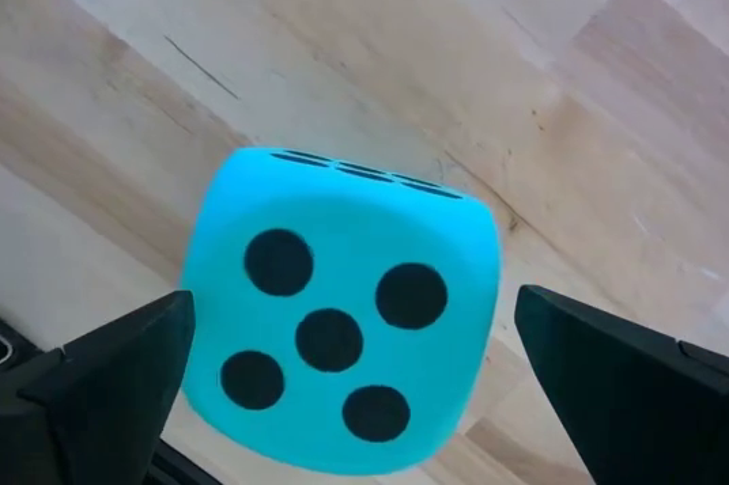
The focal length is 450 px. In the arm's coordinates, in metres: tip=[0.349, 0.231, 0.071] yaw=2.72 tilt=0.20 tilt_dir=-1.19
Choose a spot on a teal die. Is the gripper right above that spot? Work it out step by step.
Teal die: at (340, 276)
Going straight down, the gripper lands at: (368, 311)
Offset right in the image ≈ -0.007 m
Offset up in the image ≈ 0.009 m
Image right, in the arm's axes = (cos(yaw), sin(yaw)) = (cos(2.72), sin(2.72)) = (-0.912, 0.409)
Image up, in the arm's axes = (-sin(yaw), cos(yaw)) = (-0.409, -0.912)
Move = offset right × image right + offset up × image up = -0.007 × (-0.912, 0.409) + 0.009 × (-0.409, -0.912) = (0.003, -0.011) m
New position = tip + move = (0.349, 0.231) + (0.003, -0.011) = (0.352, 0.220) m
Length of the move = √(0.003² + (-0.011)²) = 0.011 m
Lined up (within 0.02 m)? 0.011 < 0.02, so yes
